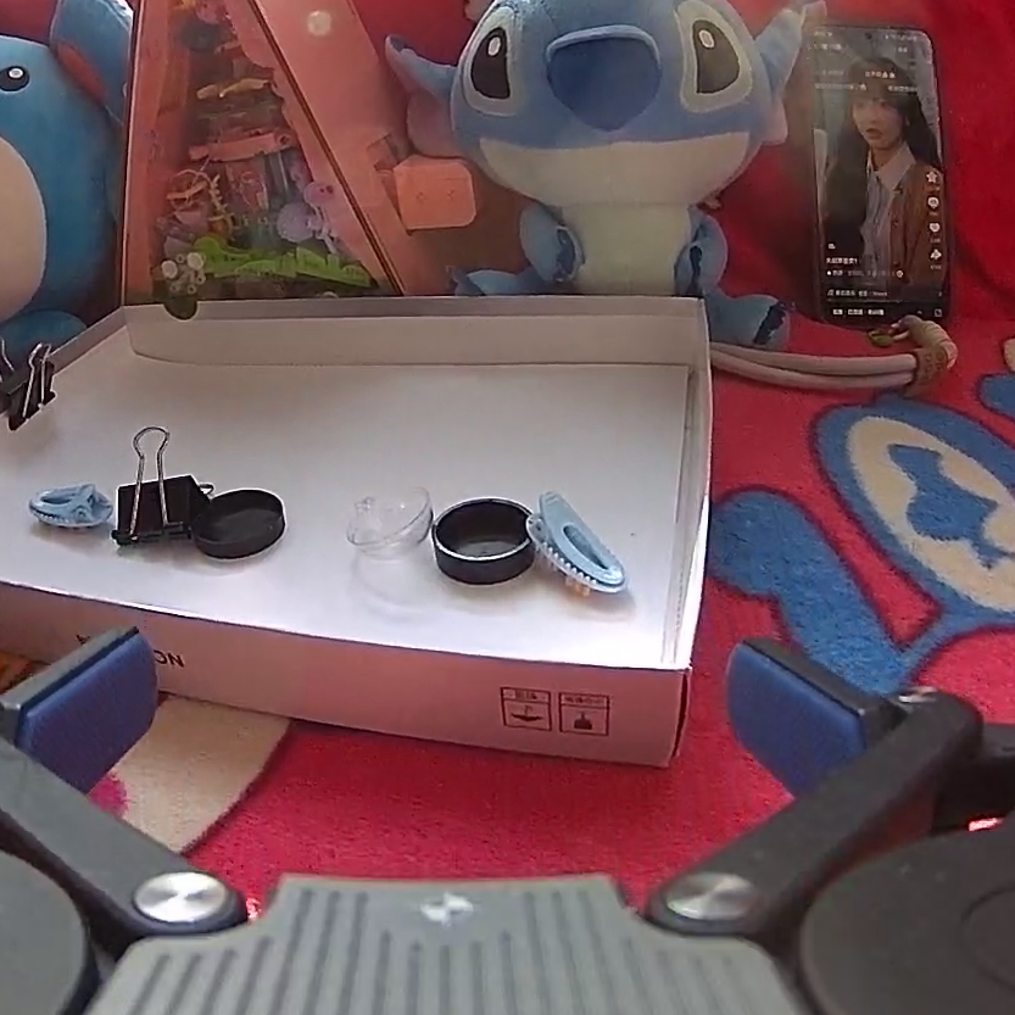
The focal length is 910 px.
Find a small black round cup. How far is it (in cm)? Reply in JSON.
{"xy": [484, 546], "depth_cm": 29.3}
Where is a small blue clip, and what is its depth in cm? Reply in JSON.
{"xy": [565, 541], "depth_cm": 27.8}
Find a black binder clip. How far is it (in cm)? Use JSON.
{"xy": [23, 386], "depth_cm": 38.5}
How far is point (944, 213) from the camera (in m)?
0.421
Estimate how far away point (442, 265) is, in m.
0.457
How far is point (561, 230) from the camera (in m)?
0.408
